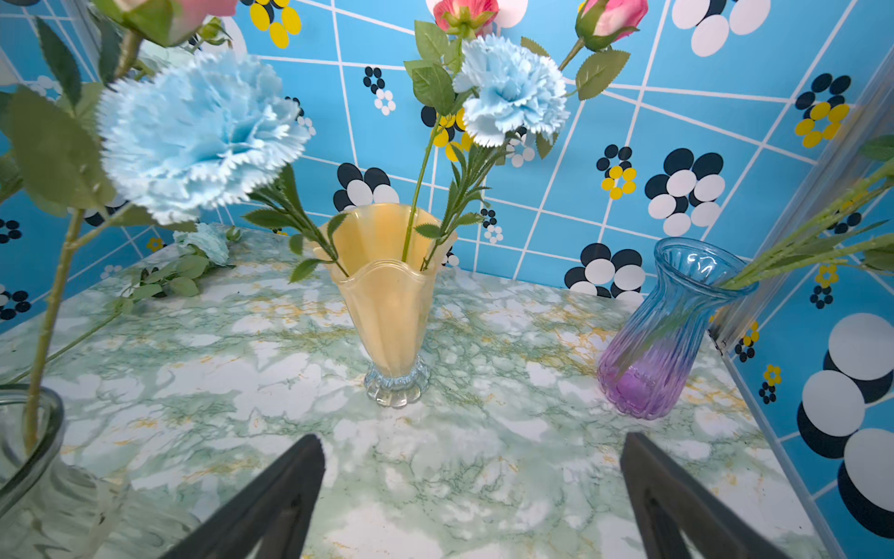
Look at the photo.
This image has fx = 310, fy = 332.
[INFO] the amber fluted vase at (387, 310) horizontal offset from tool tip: left by 3.1 inches
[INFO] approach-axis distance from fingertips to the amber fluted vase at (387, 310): 8.0 inches
